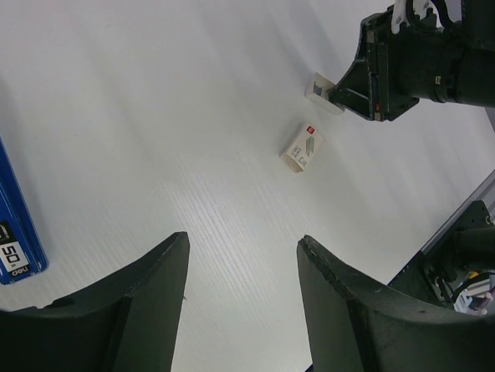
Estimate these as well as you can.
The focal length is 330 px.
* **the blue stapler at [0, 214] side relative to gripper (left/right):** left
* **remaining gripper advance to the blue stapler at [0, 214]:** 5 cm
